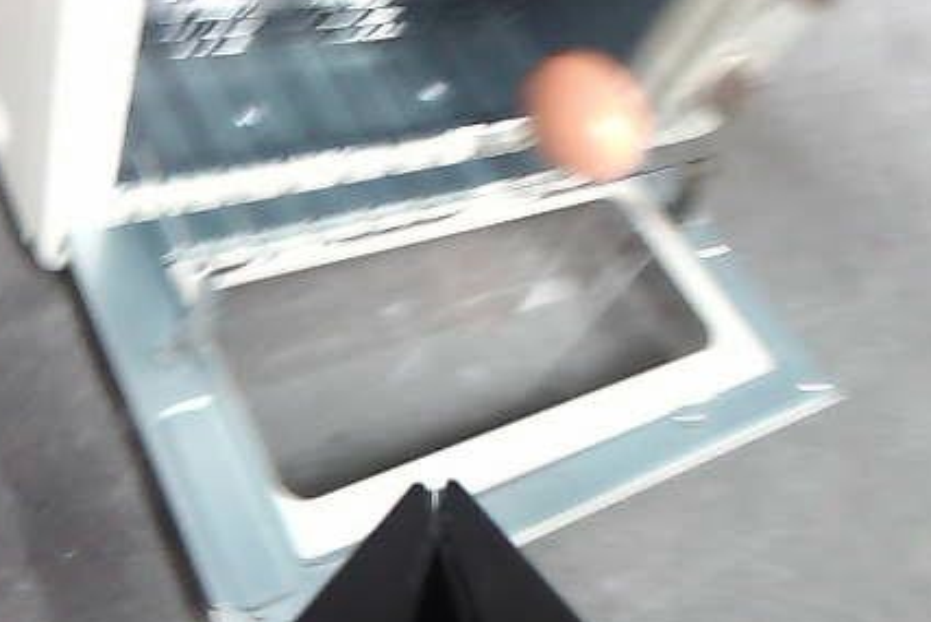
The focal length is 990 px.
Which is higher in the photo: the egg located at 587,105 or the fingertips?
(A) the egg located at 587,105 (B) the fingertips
(A)

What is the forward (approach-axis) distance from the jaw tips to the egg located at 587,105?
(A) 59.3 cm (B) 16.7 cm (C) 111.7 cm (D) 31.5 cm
(D)

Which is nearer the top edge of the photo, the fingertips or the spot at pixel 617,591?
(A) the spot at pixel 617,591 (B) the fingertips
(B)

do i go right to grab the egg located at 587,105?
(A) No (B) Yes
(B)

